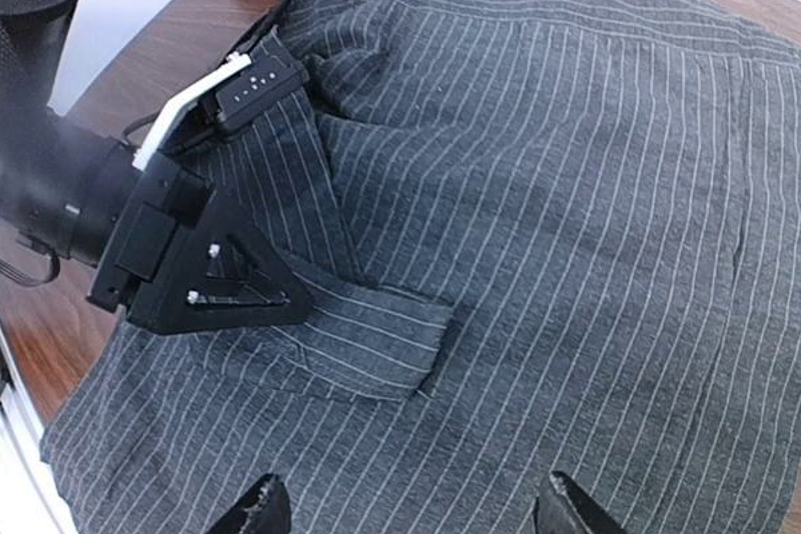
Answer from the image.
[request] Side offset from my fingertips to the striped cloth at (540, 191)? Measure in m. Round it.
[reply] right 0.07 m
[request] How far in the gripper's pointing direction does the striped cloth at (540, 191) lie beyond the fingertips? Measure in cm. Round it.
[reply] around 17 cm
